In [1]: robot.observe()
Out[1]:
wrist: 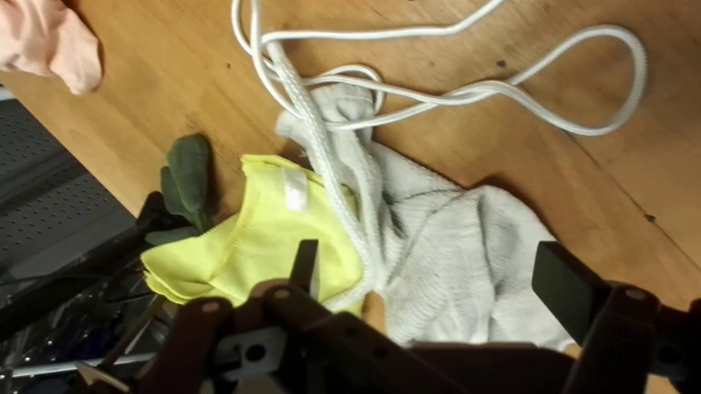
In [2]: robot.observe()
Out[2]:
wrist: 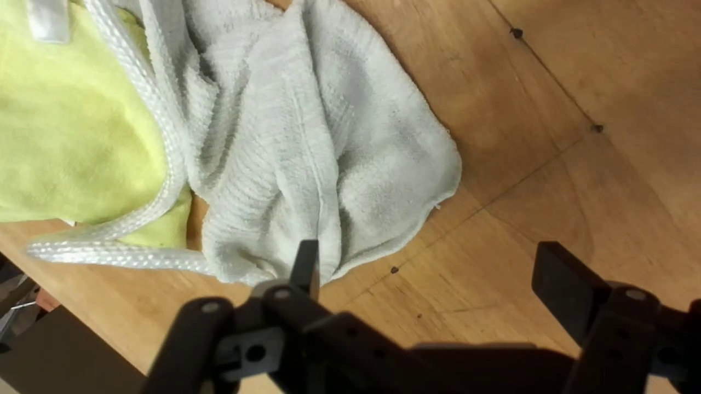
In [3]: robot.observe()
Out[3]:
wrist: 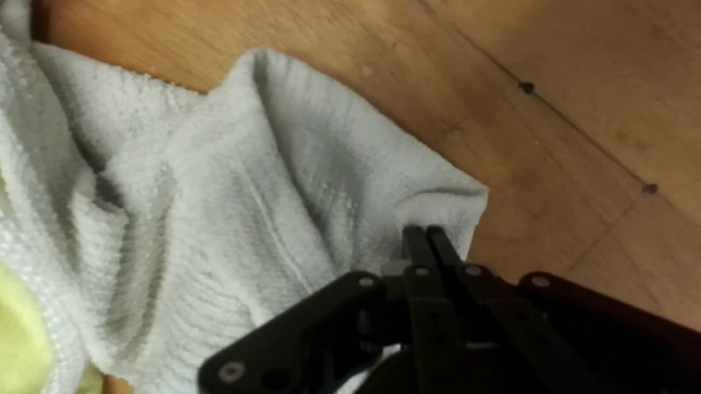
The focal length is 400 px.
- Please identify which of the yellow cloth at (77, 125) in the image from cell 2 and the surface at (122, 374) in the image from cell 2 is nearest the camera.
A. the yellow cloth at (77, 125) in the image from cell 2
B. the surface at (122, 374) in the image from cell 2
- A
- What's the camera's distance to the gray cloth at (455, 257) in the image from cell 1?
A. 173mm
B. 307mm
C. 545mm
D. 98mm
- B
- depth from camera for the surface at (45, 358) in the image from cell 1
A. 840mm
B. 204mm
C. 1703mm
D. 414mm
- C
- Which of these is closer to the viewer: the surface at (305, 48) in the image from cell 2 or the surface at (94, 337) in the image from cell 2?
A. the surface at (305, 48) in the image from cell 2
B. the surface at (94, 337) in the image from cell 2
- A
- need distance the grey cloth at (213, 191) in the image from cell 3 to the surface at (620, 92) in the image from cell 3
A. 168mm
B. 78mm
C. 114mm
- A
